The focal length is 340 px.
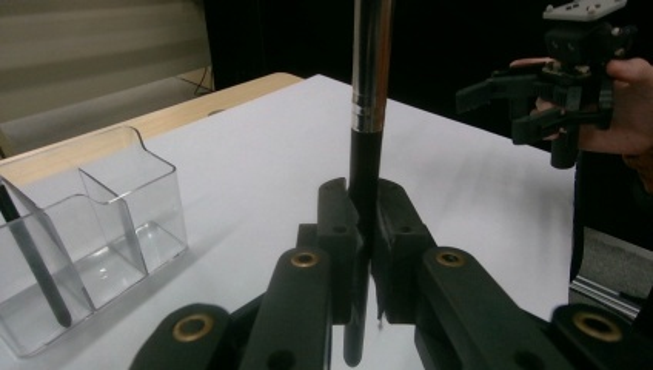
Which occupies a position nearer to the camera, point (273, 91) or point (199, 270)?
point (199, 270)

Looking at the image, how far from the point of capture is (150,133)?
48.6 centimetres

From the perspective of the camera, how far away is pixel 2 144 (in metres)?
1.18

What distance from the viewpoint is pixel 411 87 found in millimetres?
1100

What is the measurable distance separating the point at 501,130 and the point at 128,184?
965mm

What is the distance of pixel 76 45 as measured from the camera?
126.4 cm

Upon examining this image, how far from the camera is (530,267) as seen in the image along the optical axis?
0.33m

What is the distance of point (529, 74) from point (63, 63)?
1.55m

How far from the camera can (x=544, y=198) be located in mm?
433

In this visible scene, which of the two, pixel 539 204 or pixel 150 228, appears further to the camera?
pixel 539 204

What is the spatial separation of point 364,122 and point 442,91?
106.5cm

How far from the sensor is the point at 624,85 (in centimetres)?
30.6

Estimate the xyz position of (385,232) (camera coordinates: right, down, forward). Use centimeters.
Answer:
(1.4, 1.1, 8.0)

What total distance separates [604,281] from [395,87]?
1.05 metres

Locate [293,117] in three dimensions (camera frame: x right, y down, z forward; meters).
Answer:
(-0.054, -0.107, 0.535)

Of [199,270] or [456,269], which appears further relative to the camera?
[199,270]

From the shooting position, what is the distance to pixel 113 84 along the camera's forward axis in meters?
1.44

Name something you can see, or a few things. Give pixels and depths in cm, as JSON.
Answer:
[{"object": "black pen", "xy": [367, 139], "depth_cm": 8.0}]
